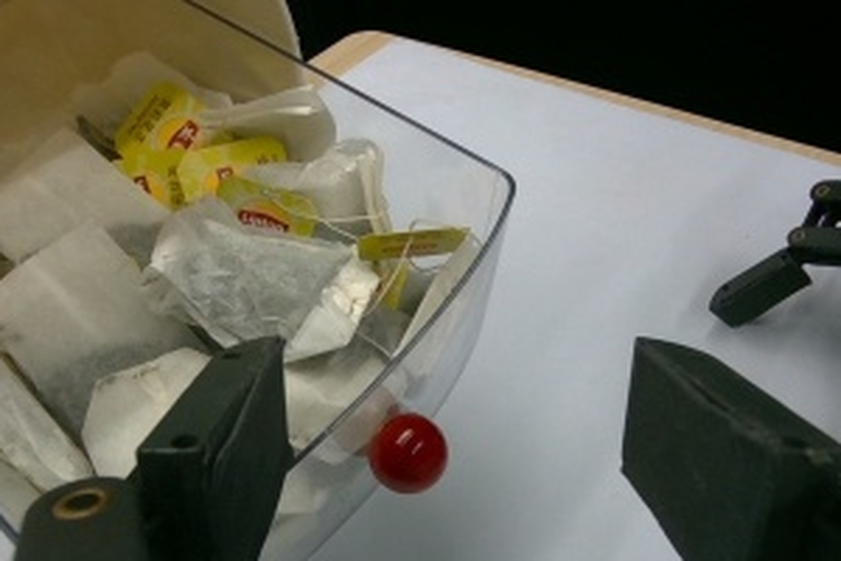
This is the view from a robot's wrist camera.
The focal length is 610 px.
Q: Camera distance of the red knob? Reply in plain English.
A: From where the picture was taken, the red knob is about 12.8 centimetres away.
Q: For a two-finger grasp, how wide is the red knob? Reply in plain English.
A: From the image, the width of the red knob is estimated at 1.7 centimetres.
